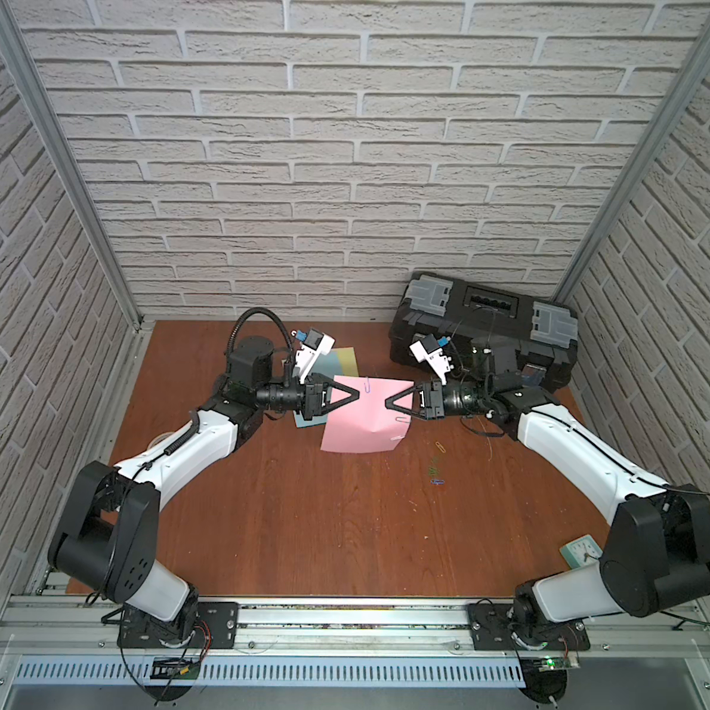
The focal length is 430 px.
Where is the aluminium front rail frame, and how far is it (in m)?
(425, 628), 0.768 m
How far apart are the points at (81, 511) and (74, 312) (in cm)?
65.1
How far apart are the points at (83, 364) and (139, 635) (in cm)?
58.7
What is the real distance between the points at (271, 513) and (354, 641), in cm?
27.3
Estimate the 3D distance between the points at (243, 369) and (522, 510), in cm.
65.4
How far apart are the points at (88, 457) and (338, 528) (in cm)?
60.9
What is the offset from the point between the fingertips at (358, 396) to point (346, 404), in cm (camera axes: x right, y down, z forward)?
-2.1, 1.3, 0.0
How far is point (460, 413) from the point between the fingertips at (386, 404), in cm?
12.9
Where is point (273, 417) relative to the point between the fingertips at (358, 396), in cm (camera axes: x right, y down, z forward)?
-14.8, 3.7, -0.2
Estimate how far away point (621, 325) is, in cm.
97.1
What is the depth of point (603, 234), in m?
1.019
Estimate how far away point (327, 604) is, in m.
0.790
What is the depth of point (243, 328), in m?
0.651
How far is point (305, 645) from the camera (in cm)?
74.3
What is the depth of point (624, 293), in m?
0.961
